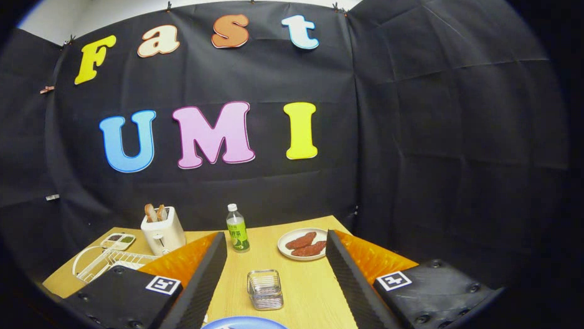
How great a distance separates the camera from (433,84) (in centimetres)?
61.2

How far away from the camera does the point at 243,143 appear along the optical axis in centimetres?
87.3

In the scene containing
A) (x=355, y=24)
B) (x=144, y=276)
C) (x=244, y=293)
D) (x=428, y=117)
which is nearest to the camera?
(x=144, y=276)

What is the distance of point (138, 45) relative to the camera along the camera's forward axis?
2.057 feet

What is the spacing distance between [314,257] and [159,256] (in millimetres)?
523

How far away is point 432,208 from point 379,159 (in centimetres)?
39.1

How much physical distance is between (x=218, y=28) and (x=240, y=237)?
1.085 metres

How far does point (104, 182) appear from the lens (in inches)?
26.94

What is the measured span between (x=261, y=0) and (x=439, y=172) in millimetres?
1364

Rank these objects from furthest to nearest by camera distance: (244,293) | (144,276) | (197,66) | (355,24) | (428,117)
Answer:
1. (355,24)
2. (197,66)
3. (428,117)
4. (244,293)
5. (144,276)

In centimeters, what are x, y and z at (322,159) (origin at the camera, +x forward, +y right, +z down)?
(100.2, 15.0, -2.9)

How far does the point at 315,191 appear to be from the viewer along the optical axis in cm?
101.4

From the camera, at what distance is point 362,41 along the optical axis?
0.887 m

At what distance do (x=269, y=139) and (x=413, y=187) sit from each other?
696mm

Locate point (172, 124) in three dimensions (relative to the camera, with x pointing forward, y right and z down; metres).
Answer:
(0.766, -0.519, -0.192)

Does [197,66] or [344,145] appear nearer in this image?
[197,66]

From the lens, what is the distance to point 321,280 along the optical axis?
475 millimetres

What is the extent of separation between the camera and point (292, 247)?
64.5 cm

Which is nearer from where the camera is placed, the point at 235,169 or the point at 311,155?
the point at 235,169

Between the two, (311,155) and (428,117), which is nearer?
(428,117)

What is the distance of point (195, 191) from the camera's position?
837 millimetres

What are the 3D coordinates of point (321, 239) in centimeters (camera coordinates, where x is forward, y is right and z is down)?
(69.1, 11.0, 31.3)

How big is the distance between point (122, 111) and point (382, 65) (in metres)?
1.285
